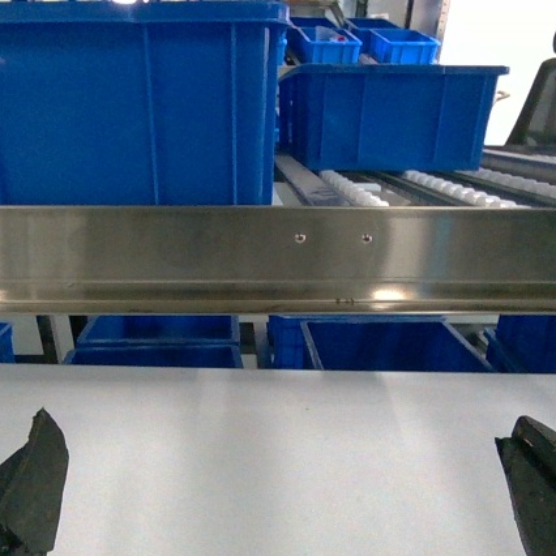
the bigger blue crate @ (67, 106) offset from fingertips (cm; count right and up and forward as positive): (-14.7, +0.7, +38.2)
